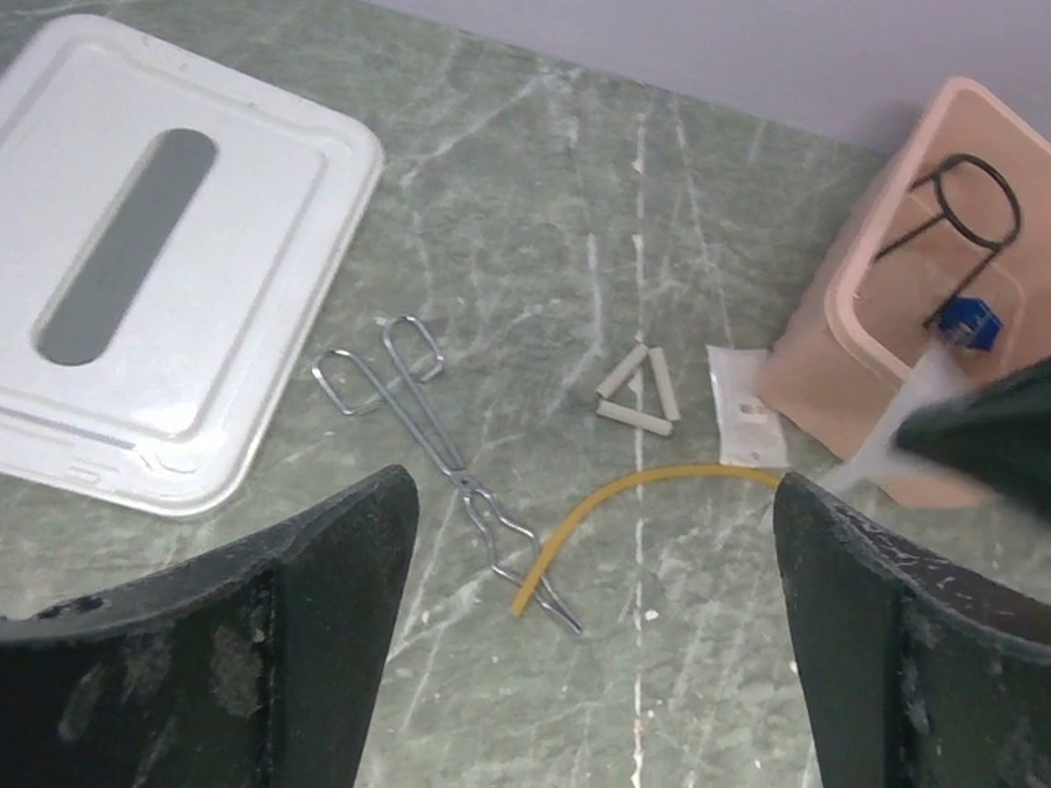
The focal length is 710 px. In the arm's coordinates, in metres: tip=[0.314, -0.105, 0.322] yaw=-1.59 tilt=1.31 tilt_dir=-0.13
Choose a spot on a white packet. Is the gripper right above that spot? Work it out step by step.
White packet: pixel (743, 412)
Spot straight below the gripper: (419, 617)
Gap right in the picture ≈ 0.221 m
Gap up in the picture ≈ 0.159 m
Picture right, in the arm's axes = (cos(yaw), sin(yaw)) = (cos(-1.59), sin(-1.59)) = (-0.019, -1.000)
Picture up, in the arm's axes = (-sin(yaw), cos(yaw)) = (1.000, -0.019)
Move = gap right * picture right + gap up * picture up = 0.221 * (-0.019, -1.000) + 0.159 * (1.000, -0.019) = (0.155, -0.224) m
Target = tip + move = (0.314, -0.105) + (0.155, -0.224) = (0.469, -0.329) m
Distance to move = sqrt(0.155^2 + (-0.224)^2) = 0.272 m
Lined up (within 0.02 m)? 0.272 >= 0.02, so no
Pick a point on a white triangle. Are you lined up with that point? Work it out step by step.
White triangle: pixel (637, 396)
Spot straight below the gripper: (419, 617)
Gap right in the picture ≈ 0.137 m
Gap up in the picture ≈ 0.162 m
Picture right, in the arm's axes = (cos(yaw), sin(yaw)) = (cos(-1.59), sin(-1.59)) = (-0.019, -1.000)
Picture up, in the arm's axes = (-sin(yaw), cos(yaw)) = (1.000, -0.019)
Move = gap right * picture right + gap up * picture up = 0.137 * (-0.019, -1.000) + 0.162 * (1.000, -0.019) = (0.159, -0.140) m
Target = tip + move = (0.314, -0.105) + (0.159, -0.140) = (0.473, -0.245) m
Distance to move = sqrt(0.159^2 + (-0.140)^2) = 0.212 m
Lined up (within 0.02 m)? 0.212 >= 0.02, so no
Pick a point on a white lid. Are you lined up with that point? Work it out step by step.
White lid: pixel (125, 247)
Spot straight below the gripper: (419, 617)
Gap right in the picture ≈ -0.195 m
Gap up in the picture ≈ 0.200 m
Picture right, in the arm's axes = (cos(yaw), sin(yaw)) = (cos(-1.59), sin(-1.59)) = (-0.019, -1.000)
Picture up, in the arm's axes = (-sin(yaw), cos(yaw)) = (1.000, -0.019)
Move = gap right * picture right + gap up * picture up = -0.195 * (-0.019, -1.000) + 0.200 * (1.000, -0.019) = (0.204, 0.191) m
Target = tip + move = (0.314, -0.105) + (0.204, 0.191) = (0.518, 0.086) m
Distance to move = sqrt(0.204^2 + 0.191^2) = 0.279 m
Lined up (within 0.02 m)? 0.279 >= 0.02, so no
